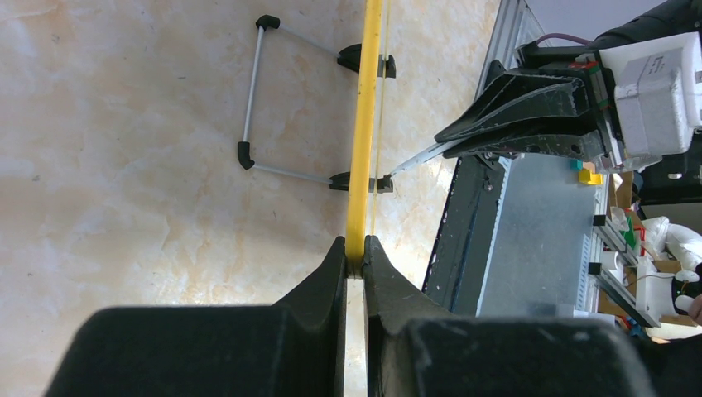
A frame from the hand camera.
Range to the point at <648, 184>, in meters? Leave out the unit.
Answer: 3.634
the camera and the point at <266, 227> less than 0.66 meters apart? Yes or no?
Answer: yes
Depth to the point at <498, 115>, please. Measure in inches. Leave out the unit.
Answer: 10.6
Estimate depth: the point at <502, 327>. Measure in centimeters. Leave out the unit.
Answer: 3.4
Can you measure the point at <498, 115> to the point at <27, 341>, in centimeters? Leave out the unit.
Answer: 35.9
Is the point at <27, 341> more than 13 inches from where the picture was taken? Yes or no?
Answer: no
